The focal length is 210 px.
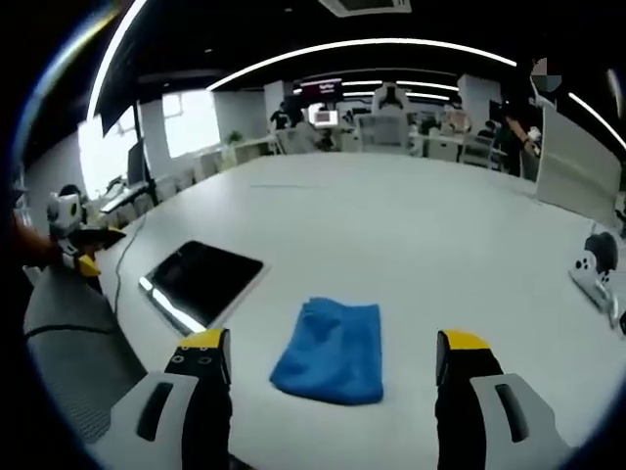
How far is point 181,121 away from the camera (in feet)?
11.640

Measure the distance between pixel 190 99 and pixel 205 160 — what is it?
1.896 metres

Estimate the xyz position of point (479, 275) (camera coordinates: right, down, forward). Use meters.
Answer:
(0.228, 0.053, 0.234)

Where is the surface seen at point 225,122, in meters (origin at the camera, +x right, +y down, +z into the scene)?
(-2.747, -3.279, 4.663)

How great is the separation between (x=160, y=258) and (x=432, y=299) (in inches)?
19.54

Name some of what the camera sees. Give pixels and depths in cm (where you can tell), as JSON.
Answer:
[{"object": "cloth", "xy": [330, 337], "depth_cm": 17.5}, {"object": "mirror", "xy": [201, 284]}]

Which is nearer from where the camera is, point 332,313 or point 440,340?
point 440,340

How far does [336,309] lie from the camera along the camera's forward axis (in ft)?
0.667

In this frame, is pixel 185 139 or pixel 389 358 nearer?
pixel 389 358

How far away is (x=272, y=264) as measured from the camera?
303mm

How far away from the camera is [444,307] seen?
0.204 metres

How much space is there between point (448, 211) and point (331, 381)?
0.430 meters

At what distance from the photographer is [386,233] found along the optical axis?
1.143ft

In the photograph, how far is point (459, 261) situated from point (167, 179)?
5199 millimetres

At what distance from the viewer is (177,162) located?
3736mm

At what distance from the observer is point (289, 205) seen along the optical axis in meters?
0.490

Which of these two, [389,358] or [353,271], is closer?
[389,358]

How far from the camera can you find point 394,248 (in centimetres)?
31.2
